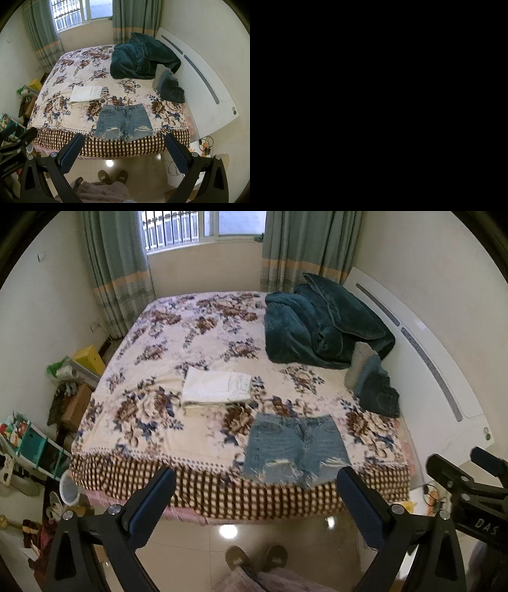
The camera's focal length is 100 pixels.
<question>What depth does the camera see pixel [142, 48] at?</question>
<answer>978 millimeters</answer>
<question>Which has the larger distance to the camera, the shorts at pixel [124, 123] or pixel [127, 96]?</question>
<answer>pixel [127, 96]</answer>
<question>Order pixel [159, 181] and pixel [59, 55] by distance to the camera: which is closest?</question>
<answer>pixel [159, 181]</answer>
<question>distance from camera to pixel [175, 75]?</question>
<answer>1152 millimeters</answer>
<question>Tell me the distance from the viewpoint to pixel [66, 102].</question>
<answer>906 millimeters</answer>
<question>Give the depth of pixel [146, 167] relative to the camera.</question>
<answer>1015 millimeters</answer>
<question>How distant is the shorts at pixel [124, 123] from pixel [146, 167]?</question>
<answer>729 millimeters</answer>
